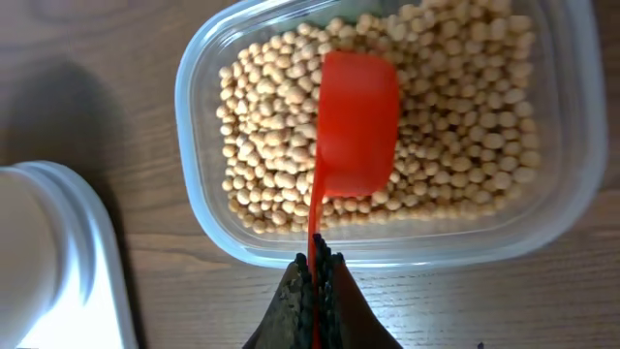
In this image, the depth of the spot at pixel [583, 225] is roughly 16.0 cm.
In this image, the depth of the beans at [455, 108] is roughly 12.9 cm.
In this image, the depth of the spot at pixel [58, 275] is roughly 22.6 cm.
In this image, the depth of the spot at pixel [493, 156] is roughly 12.5 cm.
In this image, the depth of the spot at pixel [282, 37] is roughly 14.5 cm.
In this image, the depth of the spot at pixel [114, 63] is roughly 25.1 cm.
